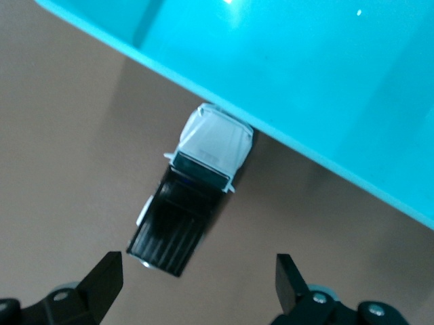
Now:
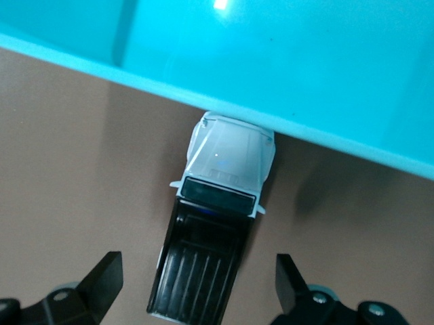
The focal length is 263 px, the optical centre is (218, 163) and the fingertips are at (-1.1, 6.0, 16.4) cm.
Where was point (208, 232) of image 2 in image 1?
[188, 197]
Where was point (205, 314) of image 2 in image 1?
[173, 260]
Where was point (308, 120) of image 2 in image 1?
[283, 127]
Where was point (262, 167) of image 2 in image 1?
[239, 156]
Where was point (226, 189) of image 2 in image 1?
[207, 167]
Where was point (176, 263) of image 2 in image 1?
[158, 217]
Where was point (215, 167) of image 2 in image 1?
[202, 148]
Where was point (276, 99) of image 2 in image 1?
[260, 106]
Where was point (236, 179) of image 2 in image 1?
[217, 161]
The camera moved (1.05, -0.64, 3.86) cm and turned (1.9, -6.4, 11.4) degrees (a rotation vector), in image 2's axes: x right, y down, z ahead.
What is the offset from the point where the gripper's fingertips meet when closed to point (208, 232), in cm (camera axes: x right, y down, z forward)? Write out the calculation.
Match in image 1: (188, 197)
Lens distortion: small
Corrected for the turn = (188, 197) rotated by (-1.9, 6.4, -11.4) degrees = (225, 208)
Parallax in y = 208 - 232 = -24 px
Pixels from centre = 208 - 163 = 45 px
Depth = (focal length * move down - pixels from centre * move ahead) / parallax = (263 * (-0.64) - 45 * 3.86) / (-24) = (-168.32 - 173.7) / (-24) = -342.02 / (-24) = 14.3 cm
Right of the camera = (x - centre x) * depth / focal length = (208 - 218) * 14.3 / 263 = -0.5 cm
Down from the camera = (y - centre y) * depth / focal length = (232 - 163) * 14.3 / 263 = 3.8 cm
Offset = (right, down, depth) - fingertips = (-0.5, 3.8, 14.3) - (-1.1, 6.0, 16.4) = (0.6, -2.2, -2.1) cm
Is that point where the fingertips would close? no
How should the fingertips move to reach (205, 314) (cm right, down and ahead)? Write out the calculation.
Match in image 1: (173, 260)
Lens distortion: small
Corrected for the turn = (173, 260) rotated by (-1.9, 6.4, -11.4) degrees = (223, 273)
Parallax in y = 273 - 314 = -41 px
Pixels from centre = 273 - 163 = 110 px
Depth = (focal length * move down - pixels from centre * move ahead) / parallax = (263 * (-0.64) - 110 * 3.86) / (-41) = (-168.32 - 424.6) / (-41) = -592.92 / (-41) = 14.5 cm
Right of the camera = (x - centre x) * depth / focal length = (205 - 218) * 14.5 / 263 = -0.7 cm
Down from the camera = (y - centre y) * depth / focal length = (314 - 163) * 14.5 / 263 = 8.3 cm
Offset = (right, down, depth) - fingertips = (-0.7, 8.3, 14.5) - (-1.1, 6.0, 16.4) = (0.4, 2.3, -1.9) cm
Is that point where the fingertips would close? no
